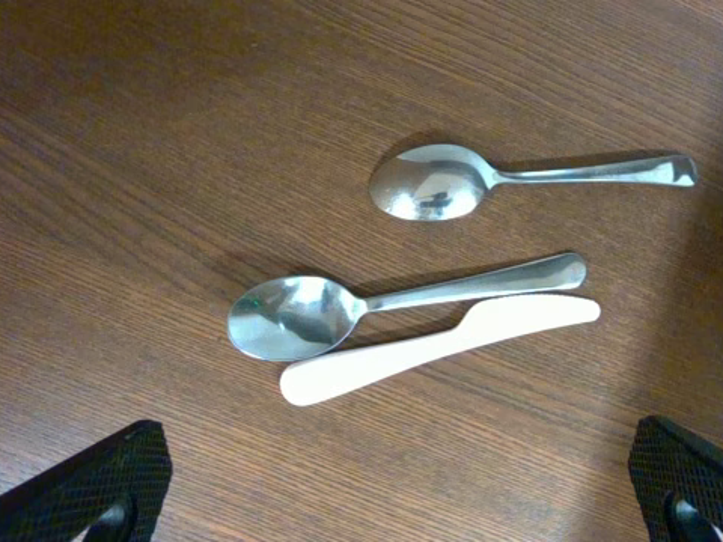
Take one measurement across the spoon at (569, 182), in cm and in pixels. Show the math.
Physical size ≈ 18.9 cm
Edges: (371, 182), (693, 182)
Apparent size = 693 − 371 = 322 px
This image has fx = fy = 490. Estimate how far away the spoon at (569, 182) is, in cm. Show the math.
Distance from the camera = focal length × physical size ÷ apparent size = 490 × 18.9 ÷ 322 = 28.8 cm
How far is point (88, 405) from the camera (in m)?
0.238
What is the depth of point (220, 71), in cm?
26.7
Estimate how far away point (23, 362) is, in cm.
23.8
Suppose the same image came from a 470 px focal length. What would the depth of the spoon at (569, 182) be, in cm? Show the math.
Distance from the camera = focal length × physical size ÷ apparent size = 470 × 18.9 ÷ 322 = 27.6 cm
